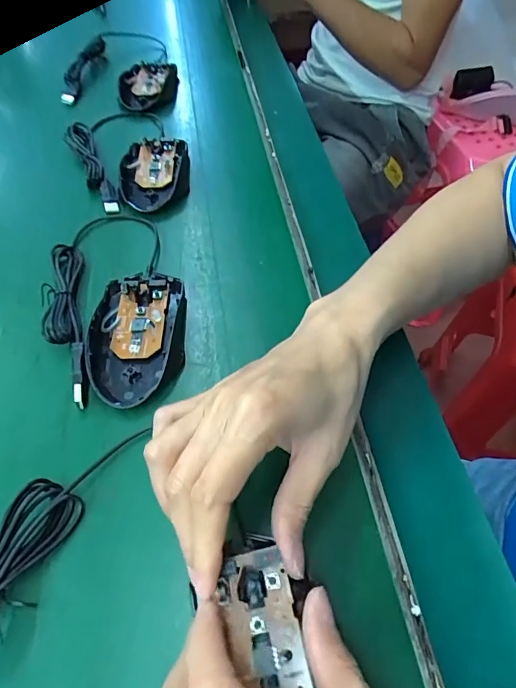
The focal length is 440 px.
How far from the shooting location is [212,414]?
20.8cm

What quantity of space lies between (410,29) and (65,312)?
0.701 metres

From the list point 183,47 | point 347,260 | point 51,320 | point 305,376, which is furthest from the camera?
point 183,47

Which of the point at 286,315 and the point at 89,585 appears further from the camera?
the point at 286,315

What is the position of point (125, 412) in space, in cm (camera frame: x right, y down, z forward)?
(-8.6, 4.5, 28.7)

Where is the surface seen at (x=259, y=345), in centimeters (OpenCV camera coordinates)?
(0.1, 0.1, 32.3)

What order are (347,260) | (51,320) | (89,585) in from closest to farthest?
(89,585), (51,320), (347,260)

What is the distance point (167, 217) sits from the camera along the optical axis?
40.3 centimetres

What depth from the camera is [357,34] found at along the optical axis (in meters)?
0.709

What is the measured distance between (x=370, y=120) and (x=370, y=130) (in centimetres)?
1.6

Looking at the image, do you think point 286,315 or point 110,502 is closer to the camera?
point 110,502

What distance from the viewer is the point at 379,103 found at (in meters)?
0.794

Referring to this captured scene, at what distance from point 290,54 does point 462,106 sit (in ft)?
1.632

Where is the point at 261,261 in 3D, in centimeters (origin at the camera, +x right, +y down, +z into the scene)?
(0.3, -7.0, 37.2)

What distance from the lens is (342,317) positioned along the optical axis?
243 millimetres

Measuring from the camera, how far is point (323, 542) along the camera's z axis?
9.50 inches

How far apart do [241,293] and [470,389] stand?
0.571 metres

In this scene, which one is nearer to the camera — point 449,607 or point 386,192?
point 449,607

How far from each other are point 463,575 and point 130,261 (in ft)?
1.033

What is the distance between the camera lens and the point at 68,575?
0.768 ft

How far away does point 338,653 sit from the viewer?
17.3 cm

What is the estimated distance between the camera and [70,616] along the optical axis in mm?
224

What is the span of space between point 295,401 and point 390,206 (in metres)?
0.742
